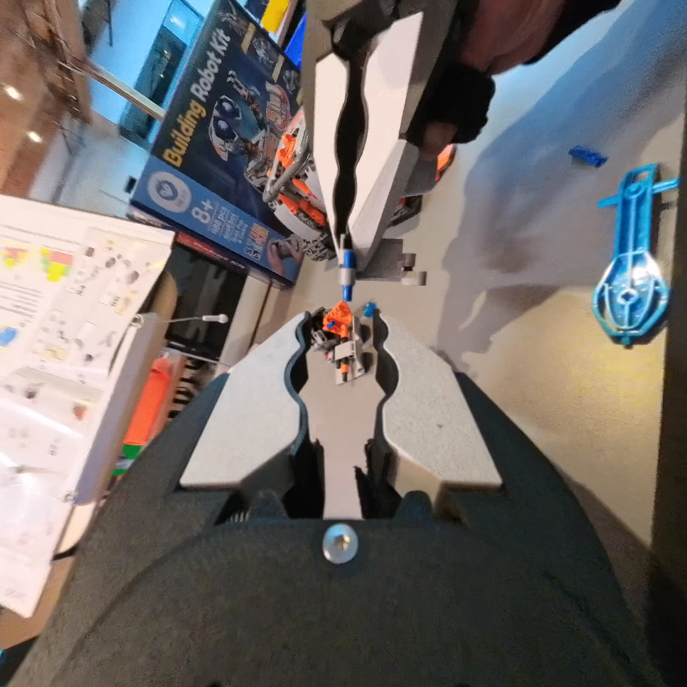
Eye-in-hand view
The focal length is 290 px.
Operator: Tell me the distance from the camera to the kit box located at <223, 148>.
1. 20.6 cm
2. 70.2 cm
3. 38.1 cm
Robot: 3.
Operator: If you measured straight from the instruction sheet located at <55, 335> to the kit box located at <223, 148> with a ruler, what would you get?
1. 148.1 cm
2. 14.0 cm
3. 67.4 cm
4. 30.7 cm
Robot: 4.
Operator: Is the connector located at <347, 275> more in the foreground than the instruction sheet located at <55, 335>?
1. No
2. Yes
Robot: 2.
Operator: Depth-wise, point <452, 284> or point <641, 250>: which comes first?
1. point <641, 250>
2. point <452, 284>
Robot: 1.
